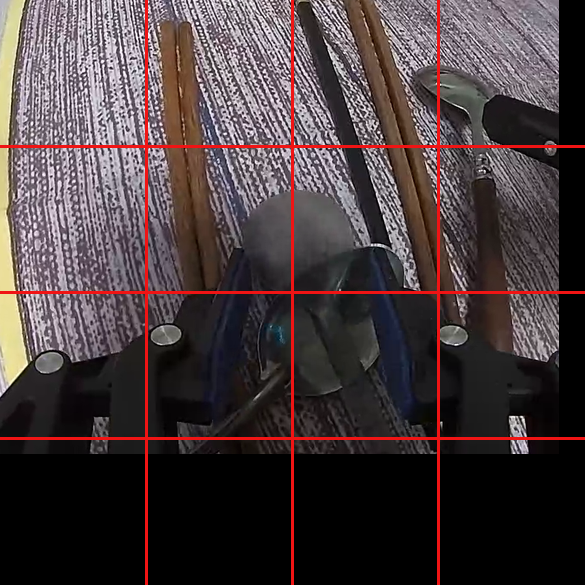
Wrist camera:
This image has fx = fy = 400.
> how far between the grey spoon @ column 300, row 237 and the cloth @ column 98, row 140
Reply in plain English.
It comes to 8.7cm.
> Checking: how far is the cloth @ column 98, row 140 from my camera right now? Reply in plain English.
About 14.5cm.
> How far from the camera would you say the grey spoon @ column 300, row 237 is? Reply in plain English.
I'd say 13.2cm.
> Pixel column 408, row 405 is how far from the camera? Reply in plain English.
6.6cm, roughly.
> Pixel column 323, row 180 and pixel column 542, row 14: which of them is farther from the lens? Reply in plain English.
Pixel column 542, row 14, by depth.
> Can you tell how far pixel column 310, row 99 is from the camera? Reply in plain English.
Pixel column 310, row 99 sits about 17.0cm away.
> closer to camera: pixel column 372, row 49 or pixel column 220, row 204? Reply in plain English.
Pixel column 220, row 204 is closer.
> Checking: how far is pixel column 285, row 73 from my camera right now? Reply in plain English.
About 17.5cm from the camera.
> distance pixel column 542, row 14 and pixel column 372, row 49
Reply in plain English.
Roughly 22.2cm in a straight line.
